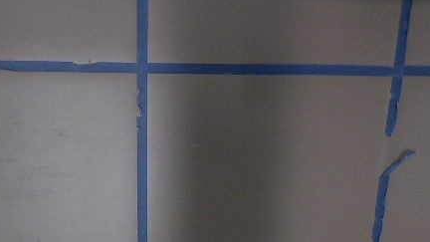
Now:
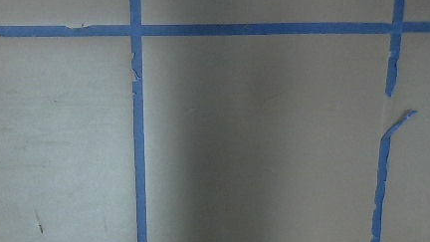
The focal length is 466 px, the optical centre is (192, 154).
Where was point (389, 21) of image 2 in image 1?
[391, 64]
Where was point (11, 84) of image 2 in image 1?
[17, 117]
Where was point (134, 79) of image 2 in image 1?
[139, 114]
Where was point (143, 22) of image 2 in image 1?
[150, 60]
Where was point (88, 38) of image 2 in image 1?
[94, 74]
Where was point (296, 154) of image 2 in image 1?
[296, 191]
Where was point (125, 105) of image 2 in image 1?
[130, 139]
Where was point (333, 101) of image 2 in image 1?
[334, 140]
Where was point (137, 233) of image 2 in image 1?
out of view
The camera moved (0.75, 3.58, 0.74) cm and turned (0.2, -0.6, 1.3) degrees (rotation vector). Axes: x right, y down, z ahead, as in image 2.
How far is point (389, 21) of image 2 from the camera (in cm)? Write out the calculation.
In image 1: (391, 64)
Lens distortion: small
Corrected for the turn = (391, 64) rotated by (-0.2, 0.6, -1.3) degrees = (395, 61)
Shift in y = 61 - 21 = 40 px
Pixels from centre = 61 - 154 = -93 px
Depth = (focal length × move down - pixels from centre × move ahead) / shift = (466 × 3.58 - (-93) × 0.74) / 40 = (1668.28 - (-68.82)) / 40 = 1737.1 / 40 = 43.4 cm
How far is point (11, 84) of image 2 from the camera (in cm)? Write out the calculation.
In image 1: (17, 117)
Lens distortion: small
Corrected for the turn = (17, 117) rotated by (-0.2, 0.6, -1.3) degrees = (22, 123)
Shift in y = 123 - 84 = 39 px
Pixels from centre = 123 - 154 = -31 px
Depth = (focal length × move down - pixels from centre × move ahead) / shift = (466 × 3.58 - (-31) × 0.74) / 39 = (1668.28 - (-22.94)) / 39 = 1691.22 / 39 = 43.4 cm
